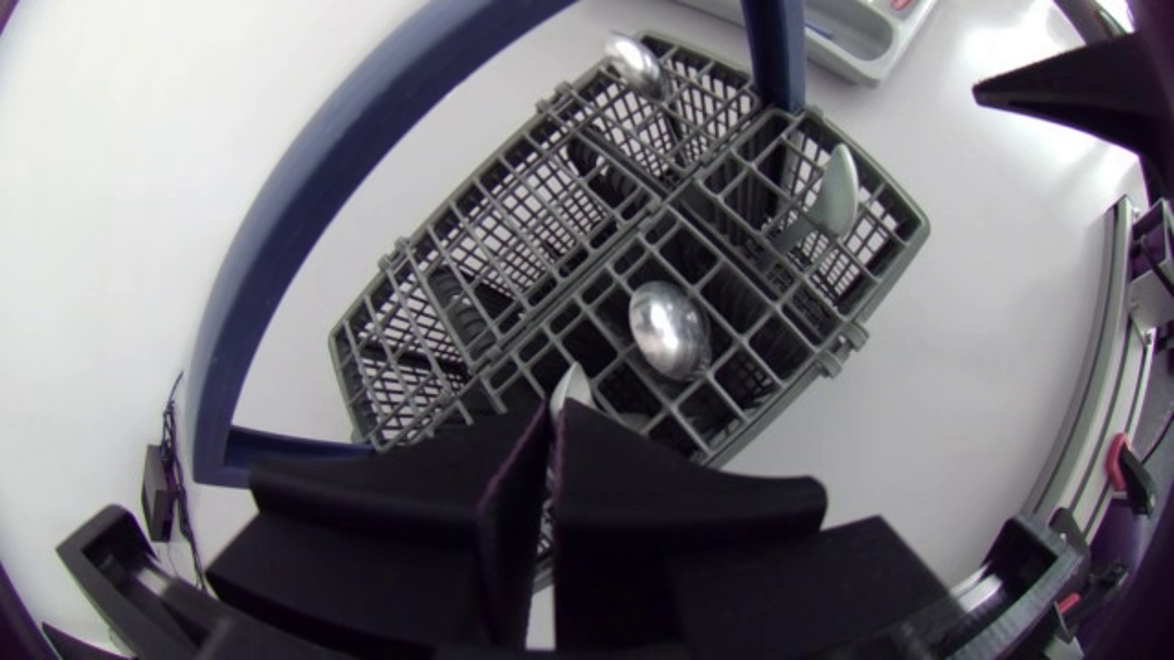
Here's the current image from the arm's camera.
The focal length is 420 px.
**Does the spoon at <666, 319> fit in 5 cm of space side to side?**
Yes.

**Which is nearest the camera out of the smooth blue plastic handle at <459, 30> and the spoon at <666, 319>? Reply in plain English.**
The smooth blue plastic handle, by the look of it.

